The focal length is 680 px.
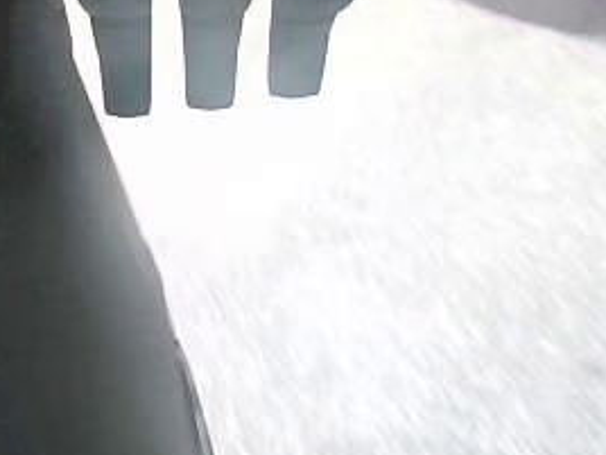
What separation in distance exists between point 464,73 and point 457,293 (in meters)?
0.256

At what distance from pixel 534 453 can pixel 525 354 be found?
2.58 inches

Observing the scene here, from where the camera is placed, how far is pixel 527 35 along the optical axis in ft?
2.329

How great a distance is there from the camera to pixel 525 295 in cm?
53.1

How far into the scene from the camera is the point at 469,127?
65.7 centimetres

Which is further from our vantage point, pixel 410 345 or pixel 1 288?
pixel 410 345

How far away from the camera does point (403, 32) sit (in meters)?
0.790

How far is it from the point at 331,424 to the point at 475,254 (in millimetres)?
170

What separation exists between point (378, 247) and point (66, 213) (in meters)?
0.548

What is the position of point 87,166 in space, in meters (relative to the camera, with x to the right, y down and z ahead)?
(-0.021, -0.006, 0.064)

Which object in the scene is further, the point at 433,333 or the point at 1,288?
the point at 433,333

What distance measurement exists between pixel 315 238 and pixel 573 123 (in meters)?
0.229

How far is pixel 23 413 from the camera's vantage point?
0.064 meters

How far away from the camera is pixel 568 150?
601mm

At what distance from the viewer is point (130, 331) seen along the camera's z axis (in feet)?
0.233

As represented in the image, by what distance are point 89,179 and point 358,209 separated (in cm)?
57.7

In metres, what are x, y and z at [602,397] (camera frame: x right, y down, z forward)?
(0.173, 0.098, 0.473)

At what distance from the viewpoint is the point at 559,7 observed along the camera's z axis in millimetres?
719

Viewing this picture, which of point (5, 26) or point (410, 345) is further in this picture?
point (410, 345)

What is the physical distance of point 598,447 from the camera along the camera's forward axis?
0.456 metres

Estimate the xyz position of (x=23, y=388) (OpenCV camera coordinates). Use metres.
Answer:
(-0.026, 0.015, 0.063)
